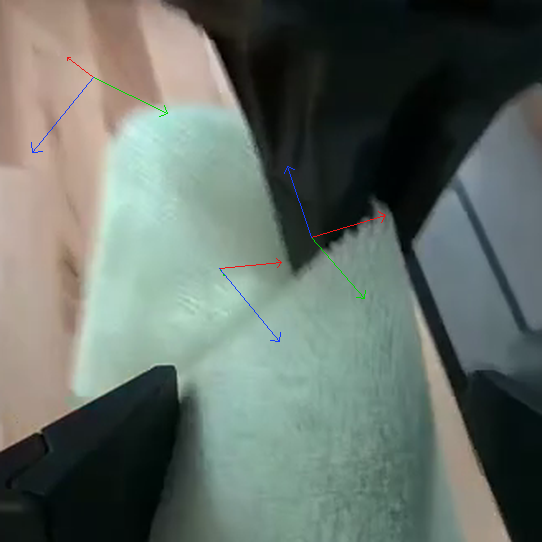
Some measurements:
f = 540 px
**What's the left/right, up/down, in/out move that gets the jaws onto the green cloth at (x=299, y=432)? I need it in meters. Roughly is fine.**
left 0.01; down 0.00; back 0.01

